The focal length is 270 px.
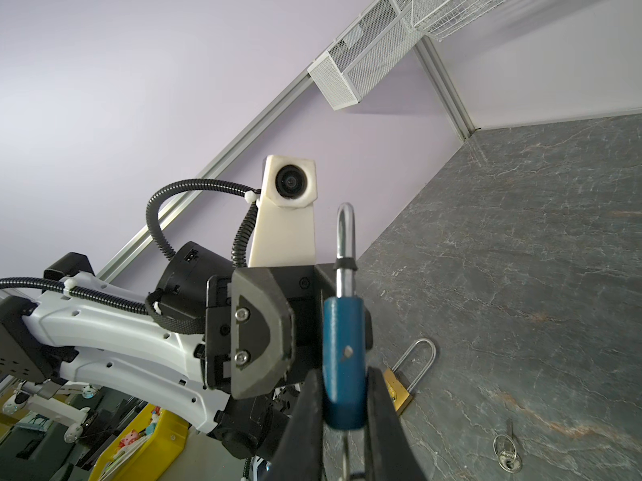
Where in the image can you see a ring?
(506, 453)

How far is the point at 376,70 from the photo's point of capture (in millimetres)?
507

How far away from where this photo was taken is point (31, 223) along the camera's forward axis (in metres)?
0.575

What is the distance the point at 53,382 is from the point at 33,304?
0.288 ft

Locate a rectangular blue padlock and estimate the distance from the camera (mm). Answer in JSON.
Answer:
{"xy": [344, 353], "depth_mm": 81}

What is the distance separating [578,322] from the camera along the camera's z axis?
28.3 centimetres

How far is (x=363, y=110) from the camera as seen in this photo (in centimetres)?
67.6

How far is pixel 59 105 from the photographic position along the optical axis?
538 millimetres

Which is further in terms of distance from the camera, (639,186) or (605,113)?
(605,113)

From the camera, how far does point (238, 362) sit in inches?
6.00

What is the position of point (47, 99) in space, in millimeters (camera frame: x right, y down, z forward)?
(-502, -246, 532)

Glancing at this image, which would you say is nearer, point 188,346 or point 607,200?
point 188,346

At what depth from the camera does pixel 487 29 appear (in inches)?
20.67

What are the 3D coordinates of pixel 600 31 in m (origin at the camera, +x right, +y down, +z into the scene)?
(0.443, -0.310, 0.381)

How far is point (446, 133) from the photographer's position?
744mm

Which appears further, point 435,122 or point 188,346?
point 435,122

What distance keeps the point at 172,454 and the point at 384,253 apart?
67.1cm

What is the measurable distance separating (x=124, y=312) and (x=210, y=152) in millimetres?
392

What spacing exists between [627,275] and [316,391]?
39.3 cm

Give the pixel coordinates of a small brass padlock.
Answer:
[396, 391]
